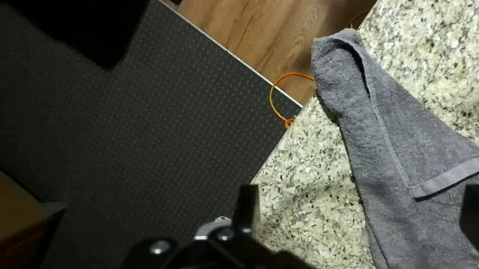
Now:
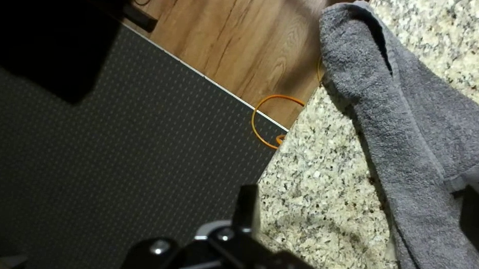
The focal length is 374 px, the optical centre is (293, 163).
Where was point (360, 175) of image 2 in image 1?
[343, 174]
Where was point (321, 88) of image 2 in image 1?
[315, 97]
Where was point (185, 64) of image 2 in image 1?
[210, 37]
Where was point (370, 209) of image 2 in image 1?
[351, 202]
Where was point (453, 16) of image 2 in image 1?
[431, 45]
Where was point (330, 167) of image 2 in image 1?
[318, 165]
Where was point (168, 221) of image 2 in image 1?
[190, 183]
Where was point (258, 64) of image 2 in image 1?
[278, 41]
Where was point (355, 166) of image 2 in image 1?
[340, 166]
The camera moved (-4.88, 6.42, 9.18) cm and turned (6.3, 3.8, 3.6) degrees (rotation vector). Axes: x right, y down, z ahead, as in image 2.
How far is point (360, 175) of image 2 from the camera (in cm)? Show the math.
Same point in image 1: (343, 174)
Lens distortion: small
Without the rotation = (343, 174) rotated by (-6.3, -3.8, -3.6) degrees = (320, 213)
Disparity in x = 320 − 360 = -40 px
Pixels from centre = 320 − 293 = 27 px
Depth = (focal length × move right − pixels from centre × move ahead) ÷ disparity = (374 × (-4.88) − 27 × 9.18) ÷ (-40) = (-1825.12 − 247.86) ÷ (-40) = -2072.98 ÷ (-40) = 51.8 cm
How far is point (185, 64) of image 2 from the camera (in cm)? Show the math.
Same point in image 1: (210, 37)
Lens distortion: small
Without the rotation = (210, 37) rotated by (-6.3, -3.8, -3.6) degrees = (180, 86)
Disparity in y = 86 − 64 = 22 px
Pixels from centre = 86 − 163 = -77 px
Depth = (focal length × move down − pixels from centre × move ahead) ÷ disparity = (374 × 6.42 − (-77) × 9.18) ÷ 22 = (2401.08 − (-706.86)) ÷ 22 = 3107.94 ÷ 22 = 141.3 cm
